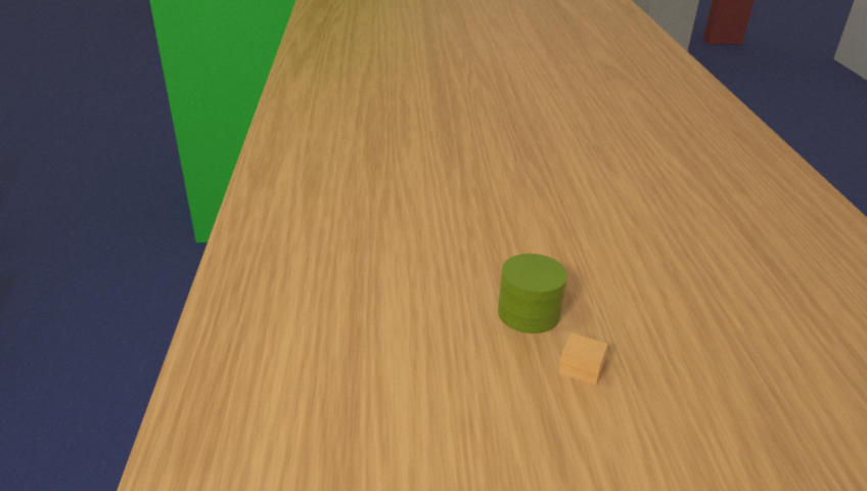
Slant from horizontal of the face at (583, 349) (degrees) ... 0 deg
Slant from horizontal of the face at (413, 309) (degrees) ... 0 deg
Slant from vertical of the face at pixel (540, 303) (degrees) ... 0 deg
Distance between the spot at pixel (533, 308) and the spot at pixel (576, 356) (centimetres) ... 4.4 cm
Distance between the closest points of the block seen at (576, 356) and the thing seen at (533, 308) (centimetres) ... 2.2 cm
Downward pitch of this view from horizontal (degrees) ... 34 deg
